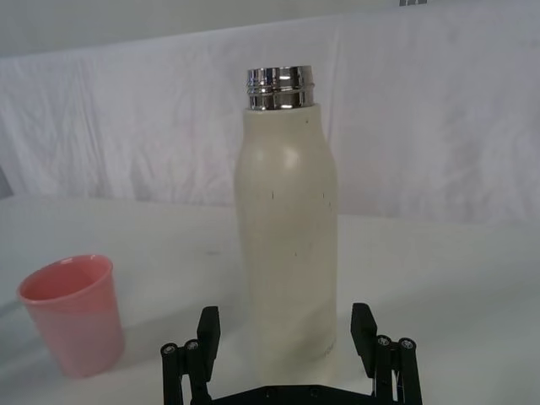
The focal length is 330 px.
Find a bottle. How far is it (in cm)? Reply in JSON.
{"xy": [285, 181], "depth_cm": 17.6}
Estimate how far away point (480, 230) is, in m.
0.48
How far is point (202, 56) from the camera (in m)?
0.60
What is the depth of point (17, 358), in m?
0.30
